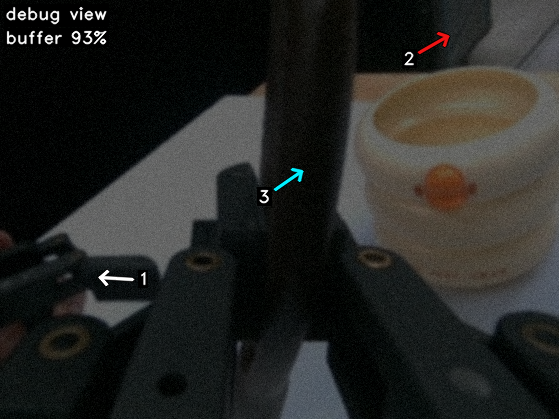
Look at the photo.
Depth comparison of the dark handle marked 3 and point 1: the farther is point 1.
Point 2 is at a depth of one thousand five hundred forty-eight millimetres.
